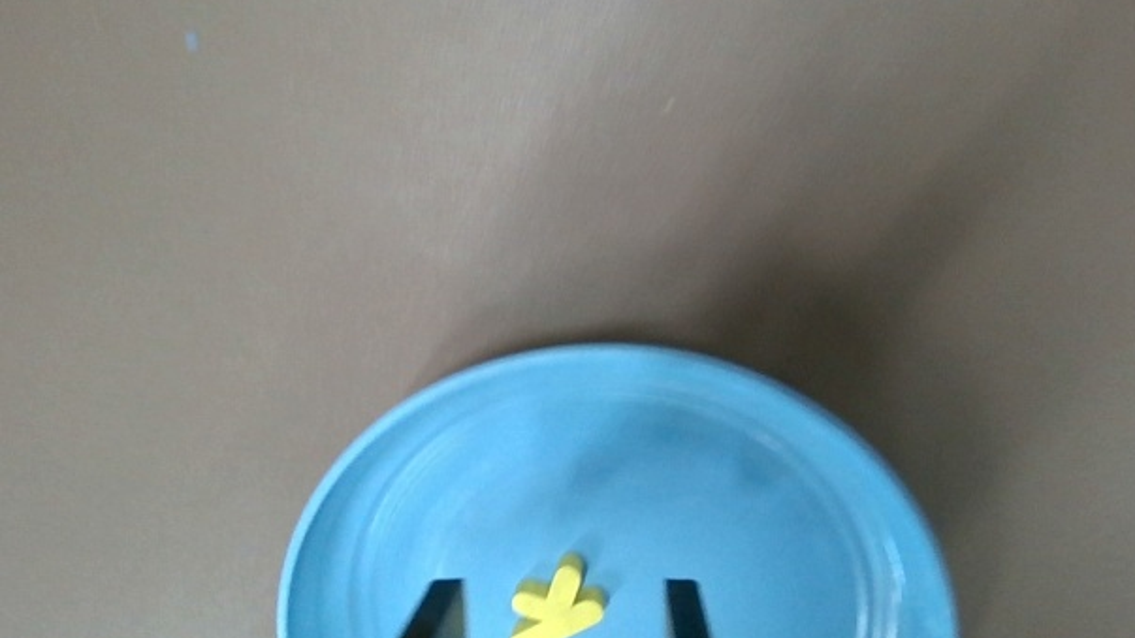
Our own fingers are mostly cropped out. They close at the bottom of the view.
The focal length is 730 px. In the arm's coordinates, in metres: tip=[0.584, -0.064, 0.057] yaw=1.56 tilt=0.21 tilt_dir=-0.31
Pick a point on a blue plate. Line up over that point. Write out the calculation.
Blue plate: at (654, 462)
Going straight down, the gripper lands at: (584, 501)
Offset right in the image: about 0.021 m
Offset up in the image: about 0.014 m
Image right, in the arm's axes = (cos(yaw), sin(yaw)) = (cos(1.56), sin(1.56)) = (0.011, 1.000)
Image up, in the arm's axes = (-sin(yaw), cos(yaw)) = (-1.000, 0.011)
Move = offset right * image right + offset up * image up = 0.021 * (0.011, 1.000) + 0.014 * (-1.000, 0.011) = (-0.014, 0.021) m
Goal = tip + move = (0.584, -0.064) + (-0.014, 0.021) = (0.570, -0.043) m
Distance to move = sqrt((-0.014)^2 + 0.021^2) = 0.025 m
Lined up before the move (within 0.02 m)? 0.025 >= 0.02, so no
